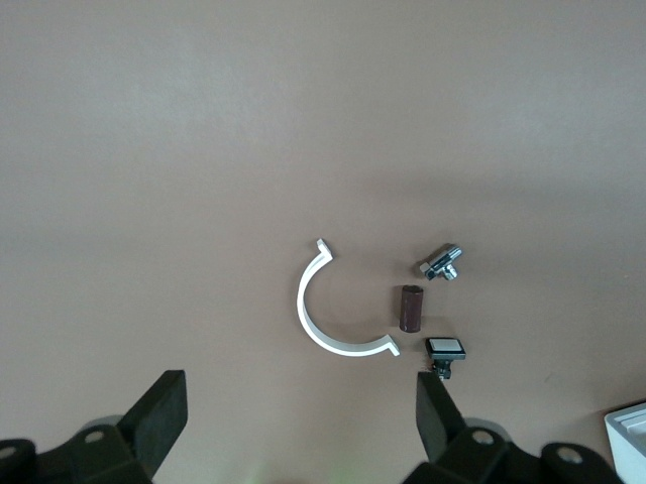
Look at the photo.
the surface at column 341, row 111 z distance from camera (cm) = 49
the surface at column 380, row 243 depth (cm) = 54
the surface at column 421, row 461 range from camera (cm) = 63
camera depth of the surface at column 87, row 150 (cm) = 50
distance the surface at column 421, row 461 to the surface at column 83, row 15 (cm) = 79
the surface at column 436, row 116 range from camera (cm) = 49
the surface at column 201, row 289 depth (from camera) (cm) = 55
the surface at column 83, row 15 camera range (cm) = 46
